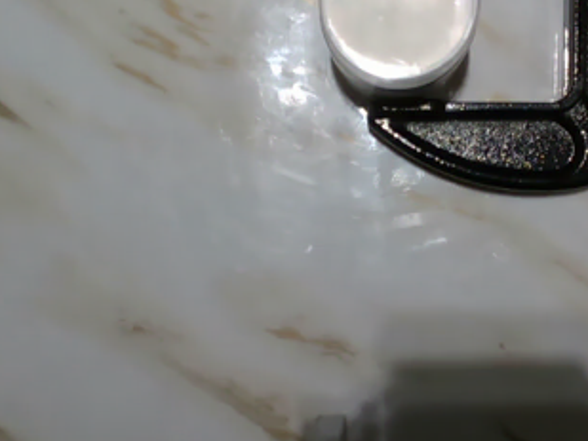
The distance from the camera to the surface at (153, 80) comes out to 0.432 m.
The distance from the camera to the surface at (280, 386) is 0.427 m.
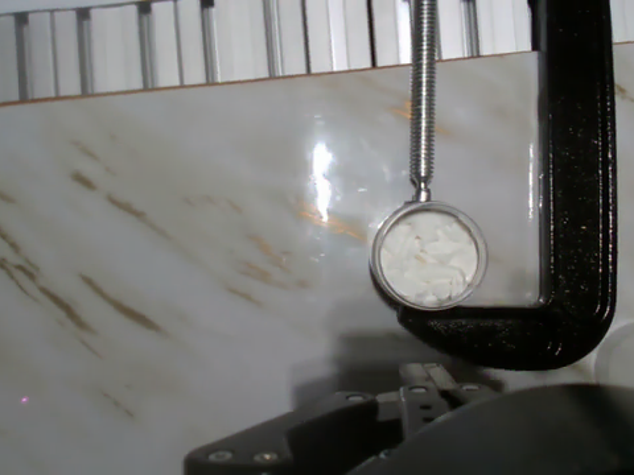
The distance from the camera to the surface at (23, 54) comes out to 0.433 m.
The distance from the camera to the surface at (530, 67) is 0.410 m.
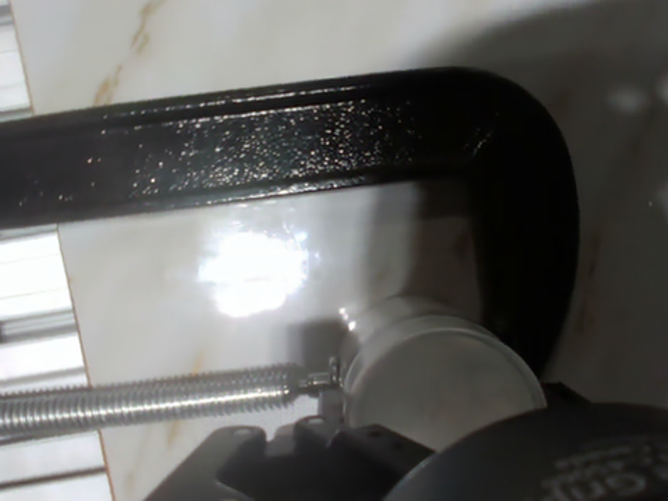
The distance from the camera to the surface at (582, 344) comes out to 0.277 m.
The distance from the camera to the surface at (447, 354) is 0.201 m.
